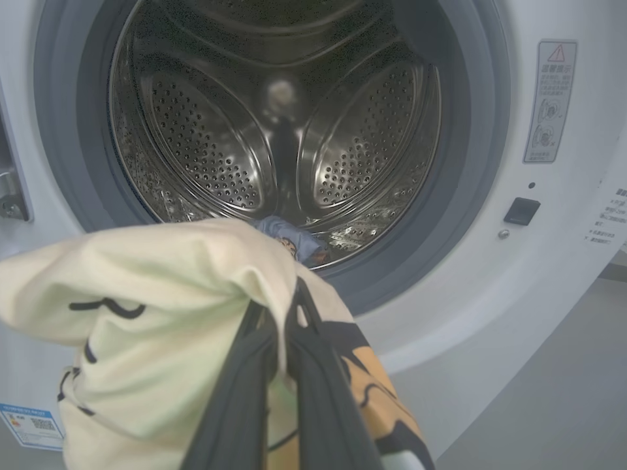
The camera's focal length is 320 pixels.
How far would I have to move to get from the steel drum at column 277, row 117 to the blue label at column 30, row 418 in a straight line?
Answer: That's roughly 51.2 centimetres.
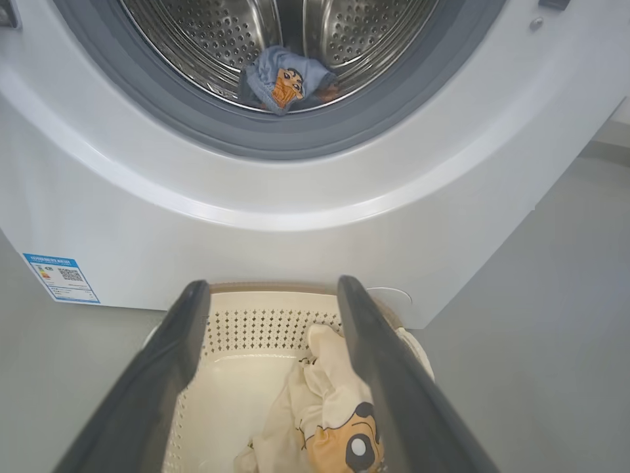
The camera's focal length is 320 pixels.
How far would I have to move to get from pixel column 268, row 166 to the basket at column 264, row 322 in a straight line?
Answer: That's roughly 22.3 centimetres.
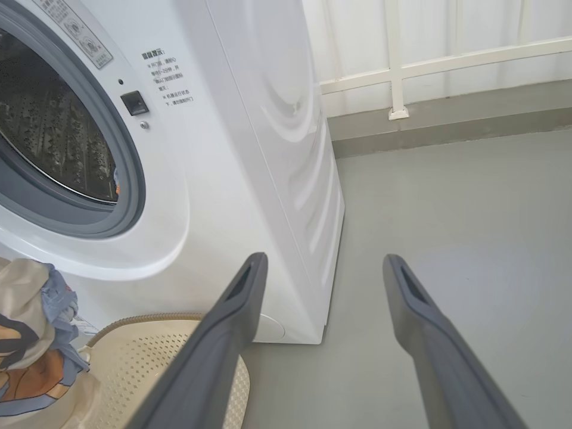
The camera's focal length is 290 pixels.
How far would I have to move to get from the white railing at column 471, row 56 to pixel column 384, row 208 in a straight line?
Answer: That's roughly 59.0 centimetres.
